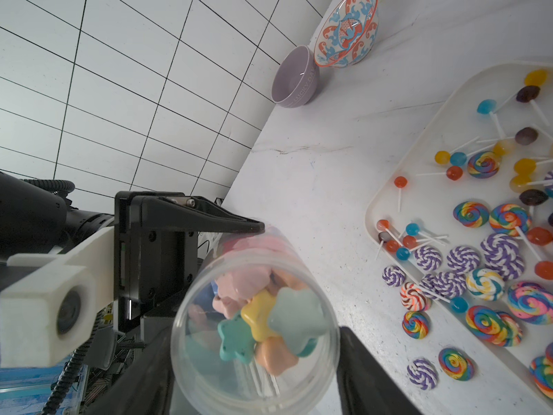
(1) left or right of the jaws: the white tray at (432,195)
Use a full sentence.
Solution: To reach the white tray at (432,195), the hand has to go right.
(2) How far ahead, along the approach direction, is the white tray at (432,195) from the gripper fingers? Report lengths in centimeters. Use a full sentence.
Solution: The gripper's remaining advance to be level with the white tray at (432,195) is 19.0 centimetres.
